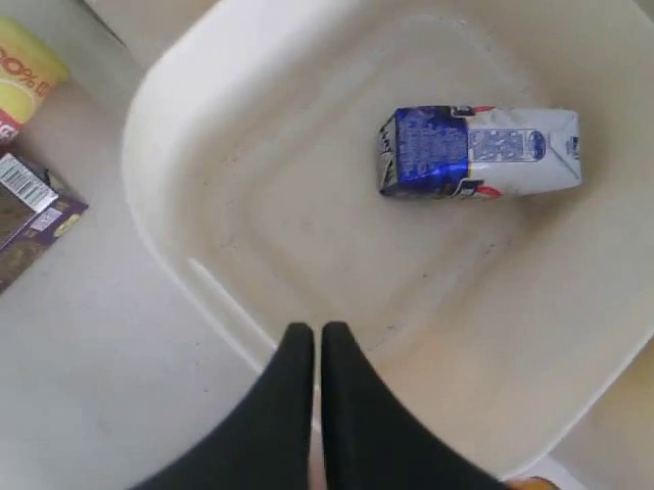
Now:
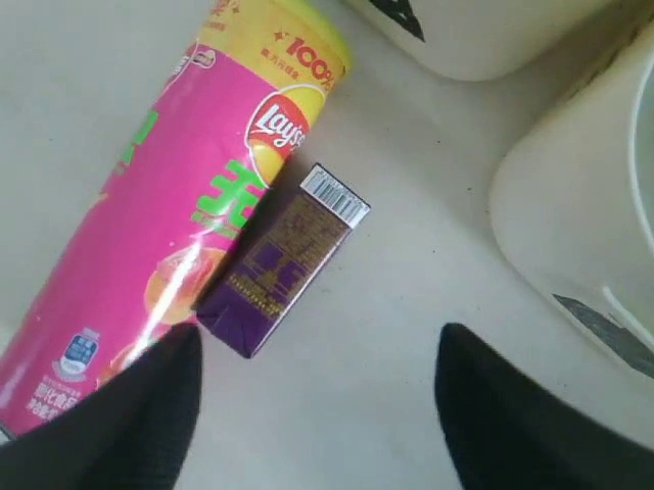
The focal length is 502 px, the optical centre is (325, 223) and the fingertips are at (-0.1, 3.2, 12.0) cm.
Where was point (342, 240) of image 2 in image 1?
[29, 222]
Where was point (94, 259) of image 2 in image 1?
out of view
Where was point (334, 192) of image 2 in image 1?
[21, 178]
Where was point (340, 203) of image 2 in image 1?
[26, 189]
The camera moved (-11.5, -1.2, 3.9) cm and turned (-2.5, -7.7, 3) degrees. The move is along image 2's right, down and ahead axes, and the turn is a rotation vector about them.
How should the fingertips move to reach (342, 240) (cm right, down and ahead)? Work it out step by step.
In image 1: (29, 222)
Lens distortion: small
With the camera's turn undone = (29, 222) rotated by (2.5, 7.7, -3) degrees = (113, 214)
Disparity in x = 113 - 342 = -229 px
Pixels from centre = 113 - 325 = -212 px
Depth = (focal length * move right - pixels from centre * move ahead) / disparity = (502 * (-11.5) - (-212) * 3.9) / (-229) = (-5773 - (-826.8)) / (-229) = -4946.2 / (-229) = 21.6 cm
Right of the camera = (x - centre x) * depth / focal length = (342 - 325) * 21.6 / 502 = 0.7 cm
Down from the camera = (y - centre y) * depth / focal length = (240 - 223) * 21.6 / 502 = 0.7 cm
Offset = (right, down, depth) - fingertips = (0.7, 0.7, 21.6) - (-0.1, 3.2, 12.0) = (0.8, -2.5, 9.6) cm
Would closing now pinch that exact spot? no
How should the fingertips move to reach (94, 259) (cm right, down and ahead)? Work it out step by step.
In image 1: out of view, so can't triangulate
Depth by eye: about 19.9 cm
Right of the camera: about -9.0 cm
Down from the camera: about 1.4 cm
Offset = (right, down, depth) - fingertips = (-9.0, 1.4, 19.9) - (-0.1, 3.2, 12.0) = (-8.9, -1.8, 7.9) cm
Would closing now pinch that exact spot? no
